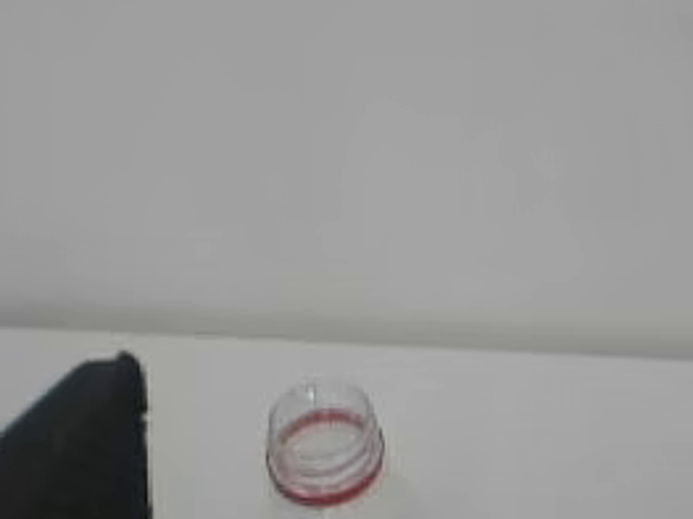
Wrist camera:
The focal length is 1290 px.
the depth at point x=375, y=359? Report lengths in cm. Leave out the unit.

69.9

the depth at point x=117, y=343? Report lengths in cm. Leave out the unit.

73.1

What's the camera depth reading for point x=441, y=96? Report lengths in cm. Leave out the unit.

60.6

